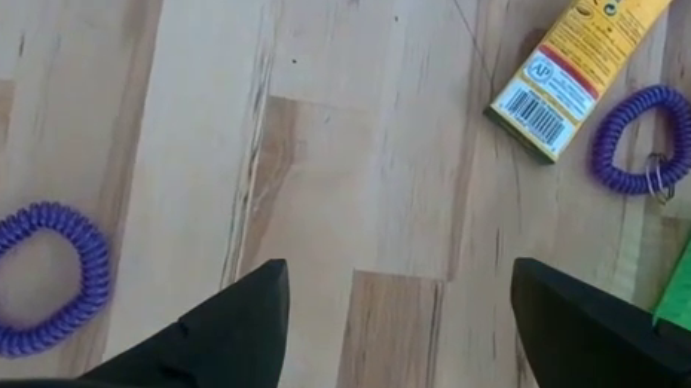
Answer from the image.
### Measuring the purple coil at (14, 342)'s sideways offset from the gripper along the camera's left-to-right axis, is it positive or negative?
Negative

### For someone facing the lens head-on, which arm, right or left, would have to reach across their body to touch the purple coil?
Left

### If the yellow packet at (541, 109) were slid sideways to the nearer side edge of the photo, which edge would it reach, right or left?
Right

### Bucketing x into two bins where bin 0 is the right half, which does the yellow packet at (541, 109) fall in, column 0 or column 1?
Column 0

